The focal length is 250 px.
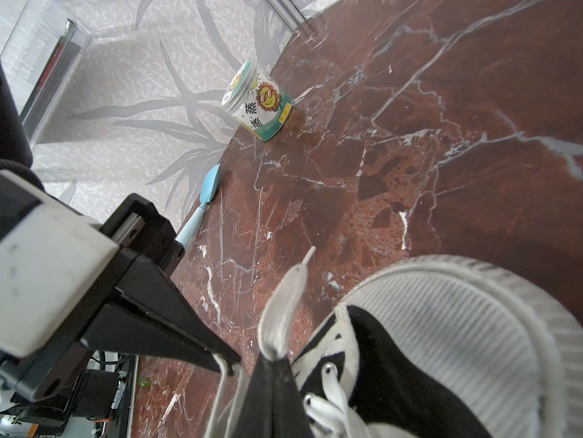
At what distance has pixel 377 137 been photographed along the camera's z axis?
22.9 centimetres

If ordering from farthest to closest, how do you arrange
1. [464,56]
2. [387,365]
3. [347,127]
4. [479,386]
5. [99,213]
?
[99,213] > [347,127] > [464,56] > [387,365] > [479,386]

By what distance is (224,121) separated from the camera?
629 mm

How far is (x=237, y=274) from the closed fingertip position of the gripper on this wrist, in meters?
0.22

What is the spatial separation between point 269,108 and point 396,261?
11.62 inches

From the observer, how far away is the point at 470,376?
0.288 ft

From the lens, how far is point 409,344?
0.11 m

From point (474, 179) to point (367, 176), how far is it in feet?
0.25

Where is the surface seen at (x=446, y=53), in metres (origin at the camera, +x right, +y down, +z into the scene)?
(0.124, -0.125, 0.213)

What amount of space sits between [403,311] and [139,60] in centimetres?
66.2

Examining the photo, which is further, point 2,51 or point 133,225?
point 2,51

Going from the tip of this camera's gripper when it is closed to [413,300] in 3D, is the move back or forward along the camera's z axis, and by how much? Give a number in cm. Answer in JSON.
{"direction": "forward", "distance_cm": 2.0}

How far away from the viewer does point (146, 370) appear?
0.39 m

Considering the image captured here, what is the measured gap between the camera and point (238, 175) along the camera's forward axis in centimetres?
45.0

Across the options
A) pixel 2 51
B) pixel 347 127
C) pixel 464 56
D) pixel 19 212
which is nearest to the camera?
pixel 19 212

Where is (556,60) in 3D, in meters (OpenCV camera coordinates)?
(0.146, -0.083, 0.153)

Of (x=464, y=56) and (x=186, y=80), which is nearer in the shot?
(x=464, y=56)

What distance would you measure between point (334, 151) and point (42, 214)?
0.24m

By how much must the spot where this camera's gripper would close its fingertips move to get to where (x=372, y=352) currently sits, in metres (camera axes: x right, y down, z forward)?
(0.046, 0.006, 0.022)

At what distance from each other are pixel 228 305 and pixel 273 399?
239 mm

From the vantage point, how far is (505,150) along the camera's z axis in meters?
0.15

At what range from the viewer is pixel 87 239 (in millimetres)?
63

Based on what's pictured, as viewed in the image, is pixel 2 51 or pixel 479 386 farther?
pixel 2 51

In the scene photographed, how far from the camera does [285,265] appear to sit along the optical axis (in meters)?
0.24

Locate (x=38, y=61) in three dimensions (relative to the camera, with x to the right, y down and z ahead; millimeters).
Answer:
(-496, -290, 440)

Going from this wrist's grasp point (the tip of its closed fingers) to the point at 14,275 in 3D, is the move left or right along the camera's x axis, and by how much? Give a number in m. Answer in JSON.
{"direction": "left", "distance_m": 0.055}

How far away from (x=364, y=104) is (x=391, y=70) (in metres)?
0.04
